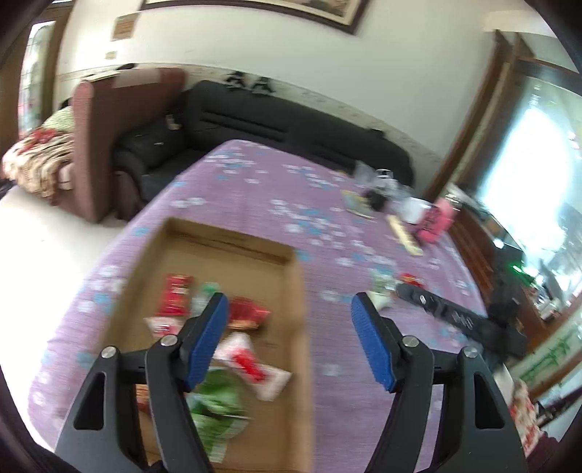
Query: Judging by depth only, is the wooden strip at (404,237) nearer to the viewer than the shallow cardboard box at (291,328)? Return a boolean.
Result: false
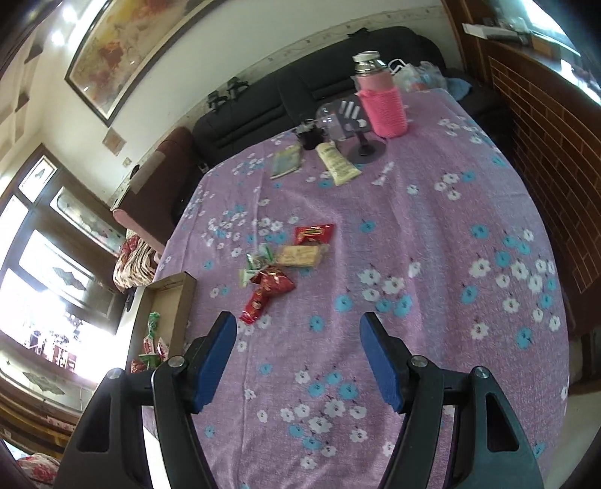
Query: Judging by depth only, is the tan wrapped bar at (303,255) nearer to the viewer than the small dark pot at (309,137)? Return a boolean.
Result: true
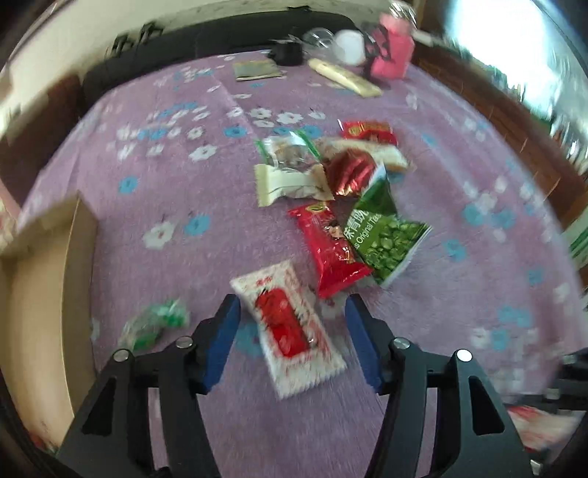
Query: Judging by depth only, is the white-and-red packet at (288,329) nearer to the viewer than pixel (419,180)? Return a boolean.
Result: true
